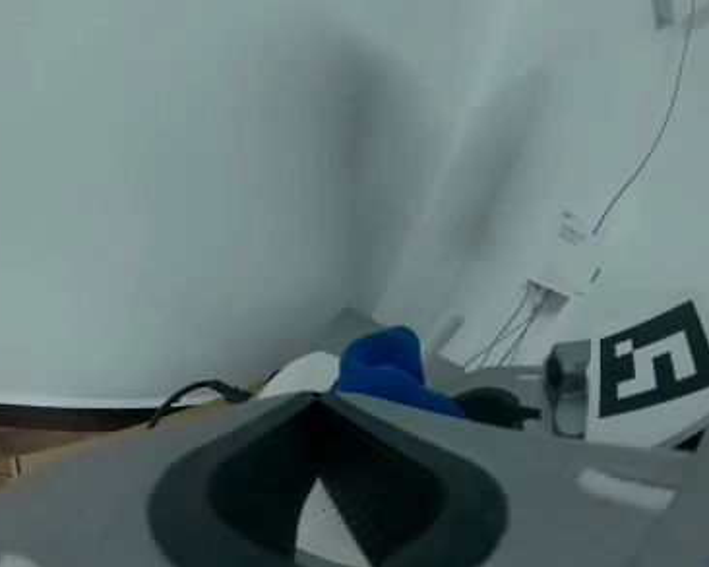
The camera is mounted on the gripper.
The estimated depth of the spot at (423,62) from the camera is 36.1 cm.
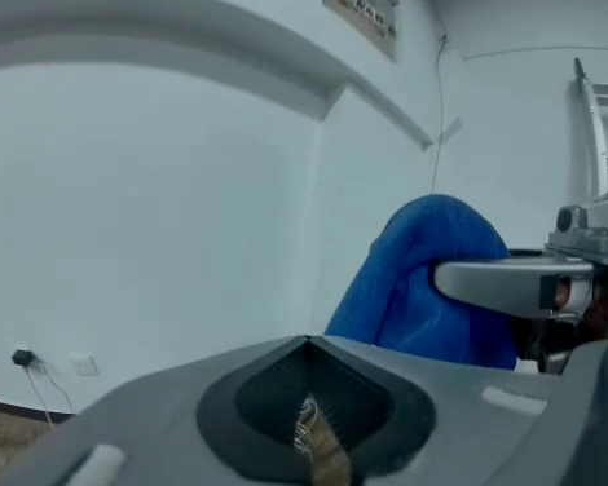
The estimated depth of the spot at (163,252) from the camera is 53.4 cm.
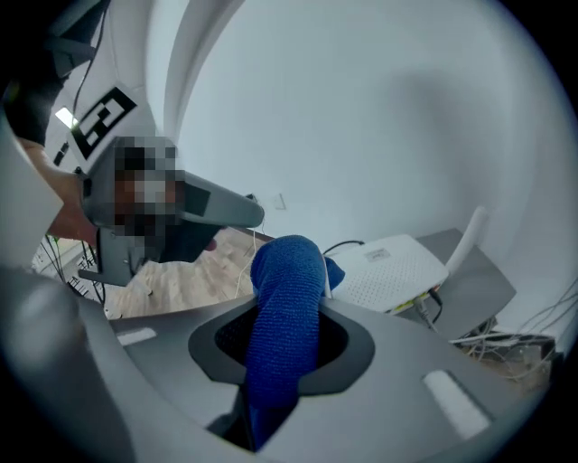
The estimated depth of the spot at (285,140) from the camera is 48.5 cm.
